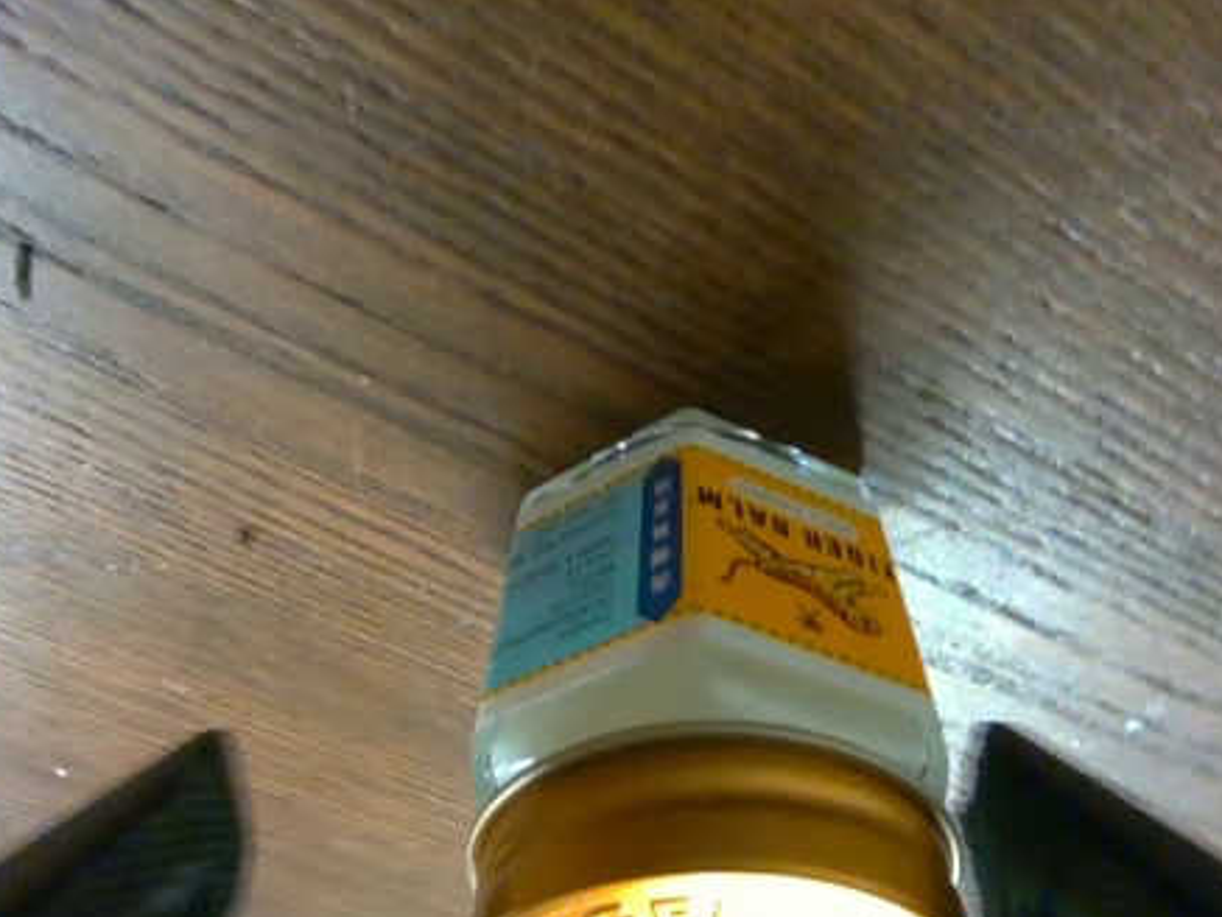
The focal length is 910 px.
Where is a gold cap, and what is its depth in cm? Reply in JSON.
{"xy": [717, 845], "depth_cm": 6.0}
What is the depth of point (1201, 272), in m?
0.086
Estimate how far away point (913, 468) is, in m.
0.101
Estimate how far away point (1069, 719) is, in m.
0.124
